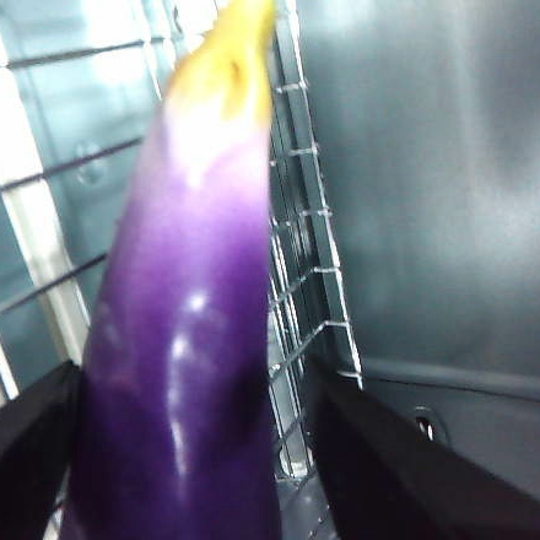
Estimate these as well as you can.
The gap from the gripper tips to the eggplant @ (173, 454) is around 2.5cm.
